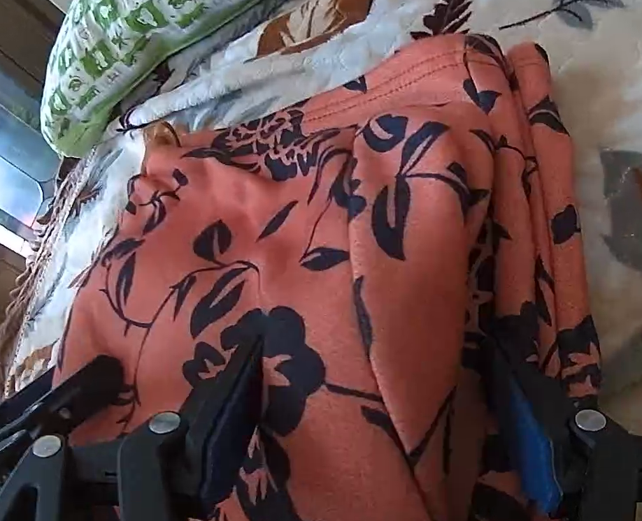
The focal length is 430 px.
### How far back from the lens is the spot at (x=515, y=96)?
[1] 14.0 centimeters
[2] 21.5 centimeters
1

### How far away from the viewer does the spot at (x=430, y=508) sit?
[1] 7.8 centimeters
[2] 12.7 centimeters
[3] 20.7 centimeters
1

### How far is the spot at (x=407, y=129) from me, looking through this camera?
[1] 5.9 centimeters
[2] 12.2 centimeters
2

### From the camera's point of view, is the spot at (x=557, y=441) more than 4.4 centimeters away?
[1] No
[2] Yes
2

